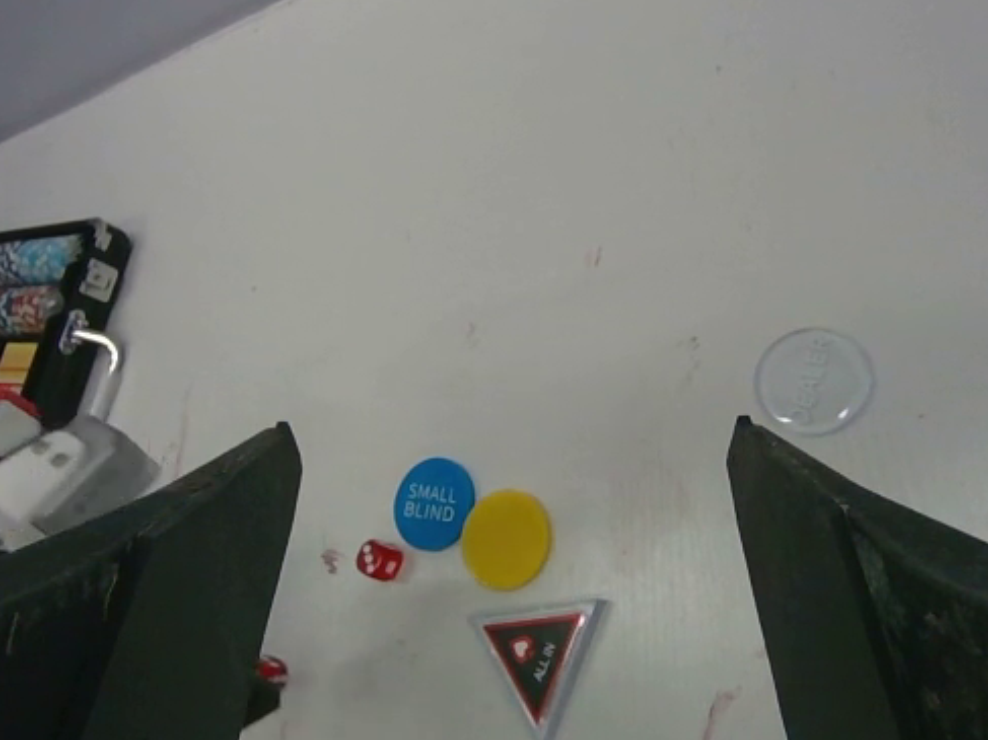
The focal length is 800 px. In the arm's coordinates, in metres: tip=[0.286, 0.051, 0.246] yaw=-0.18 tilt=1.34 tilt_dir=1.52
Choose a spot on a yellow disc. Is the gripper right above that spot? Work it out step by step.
Yellow disc: pixel (506, 532)
Going straight down, the gripper lands at: (787, 587)
Error right in the picture ≈ -0.136 m
Error up in the picture ≈ 0.036 m
Picture right, in the arm's axes = (cos(yaw), sin(yaw)) = (cos(-0.18), sin(-0.18)) = (0.984, -0.179)
Picture up, in the arm's axes = (-sin(yaw), cos(yaw)) = (0.179, 0.984)
Move = error right × picture right + error up × picture up = -0.136 × (0.984, -0.179) + 0.036 × (0.179, 0.984) = (-0.127, 0.060) m
New position = tip + move = (0.286, 0.051) + (-0.127, 0.060) = (0.159, 0.111) m
Distance to move = √((-0.127)² + 0.060²) = 0.140 m
Lined up (within 0.02 m)? 0.140 ≥ 0.02, so no
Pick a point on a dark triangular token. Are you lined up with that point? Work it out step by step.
Dark triangular token: pixel (536, 647)
Going straight down, the gripper lands at: (787, 587)
Error right in the picture ≈ -0.116 m
Error up in the picture ≈ -0.020 m
Picture right, in the arm's axes = (cos(yaw), sin(yaw)) = (cos(-0.18), sin(-0.18)) = (0.984, -0.179)
Picture up, in the arm's axes = (-sin(yaw), cos(yaw)) = (0.179, 0.984)
Move = error right × picture right + error up × picture up = -0.116 × (0.984, -0.179) + (-0.020) × (0.179, 0.984) = (-0.118, 0.001) m
New position = tip + move = (0.286, 0.051) + (-0.118, 0.001) = (0.168, 0.052) m
Distance to move = √((-0.118)² + 0.001²) = 0.118 m
Lined up (within 0.02 m)? 0.118 ≥ 0.02, so no
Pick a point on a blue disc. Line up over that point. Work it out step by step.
Blue disc: pixel (439, 495)
Going straight down, the gripper lands at: (787, 587)
Error right in the picture ≈ -0.176 m
Error up in the picture ≈ 0.059 m
Picture right, in the arm's axes = (cos(yaw), sin(yaw)) = (cos(-0.18), sin(-0.18)) = (0.984, -0.179)
Picture up, in the arm's axes = (-sin(yaw), cos(yaw)) = (0.179, 0.984)
Move = error right × picture right + error up × picture up = -0.176 × (0.984, -0.179) + 0.059 × (0.179, 0.984) = (-0.163, 0.090) m
New position = tip + move = (0.286, 0.051) + (-0.163, 0.090) = (0.123, 0.141) m
Distance to move = √((-0.163)² + 0.090²) = 0.186 m
Lined up already (within 0.02 m)? 0.186 ≥ 0.02, so no
